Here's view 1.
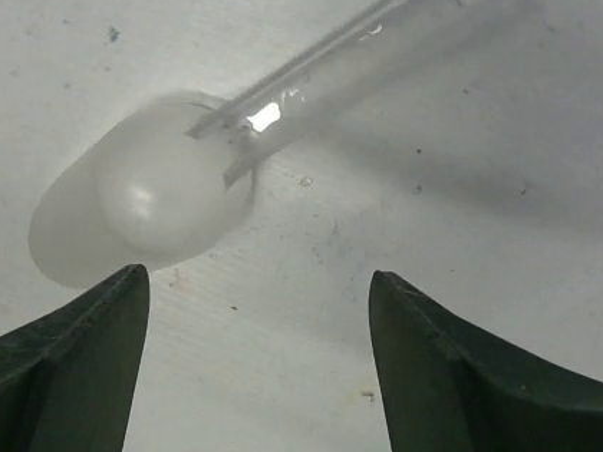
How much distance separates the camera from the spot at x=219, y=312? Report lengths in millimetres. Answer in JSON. {"answer_mm": 258}
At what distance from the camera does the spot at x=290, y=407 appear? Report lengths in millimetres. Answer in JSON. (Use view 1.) {"answer_mm": 273}
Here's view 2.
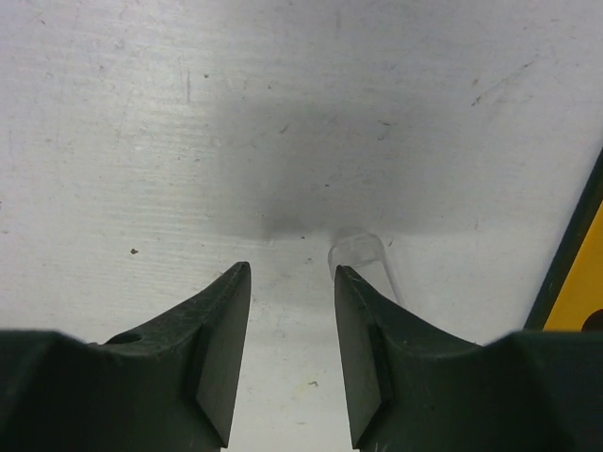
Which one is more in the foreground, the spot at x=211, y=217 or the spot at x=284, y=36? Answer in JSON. {"answer": "spot at x=284, y=36"}
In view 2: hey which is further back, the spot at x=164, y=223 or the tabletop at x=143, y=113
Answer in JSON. {"answer": "spot at x=164, y=223"}
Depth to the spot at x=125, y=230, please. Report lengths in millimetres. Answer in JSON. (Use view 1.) {"answer_mm": 248}
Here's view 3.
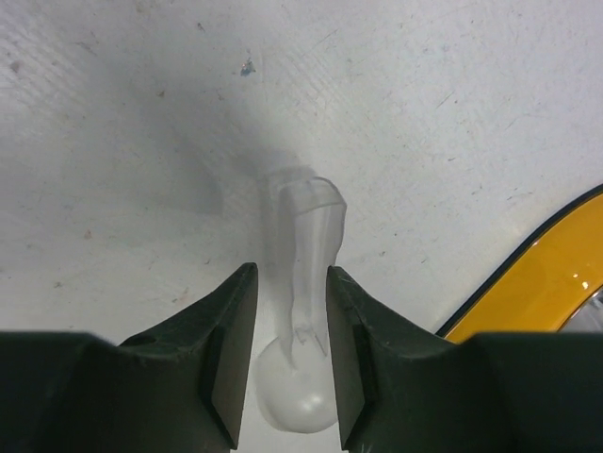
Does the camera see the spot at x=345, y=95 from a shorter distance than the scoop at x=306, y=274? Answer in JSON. {"answer": true}
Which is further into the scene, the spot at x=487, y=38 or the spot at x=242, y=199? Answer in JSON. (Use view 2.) {"answer": "spot at x=242, y=199"}
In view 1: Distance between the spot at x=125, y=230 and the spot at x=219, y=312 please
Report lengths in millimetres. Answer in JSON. {"answer_mm": 56}
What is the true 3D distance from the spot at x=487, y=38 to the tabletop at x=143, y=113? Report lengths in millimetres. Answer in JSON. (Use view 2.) {"answer_mm": 119}
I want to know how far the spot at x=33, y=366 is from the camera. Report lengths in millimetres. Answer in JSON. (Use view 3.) {"answer_mm": 31}
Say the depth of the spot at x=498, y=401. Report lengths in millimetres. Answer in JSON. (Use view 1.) {"answer_mm": 71}
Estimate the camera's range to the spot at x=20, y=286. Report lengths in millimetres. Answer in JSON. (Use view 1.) {"answer_mm": 273}
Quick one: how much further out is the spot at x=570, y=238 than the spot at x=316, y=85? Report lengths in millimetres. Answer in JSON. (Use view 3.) {"answer_mm": 125}
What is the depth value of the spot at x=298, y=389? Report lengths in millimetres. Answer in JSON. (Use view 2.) {"answer_mm": 236}
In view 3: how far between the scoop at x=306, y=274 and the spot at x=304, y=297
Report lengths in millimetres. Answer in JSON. {"answer_mm": 18}
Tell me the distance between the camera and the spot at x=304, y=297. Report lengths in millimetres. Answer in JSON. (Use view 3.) {"answer_mm": 213}
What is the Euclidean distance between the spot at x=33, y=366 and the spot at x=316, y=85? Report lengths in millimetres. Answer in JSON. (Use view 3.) {"answer_mm": 136}
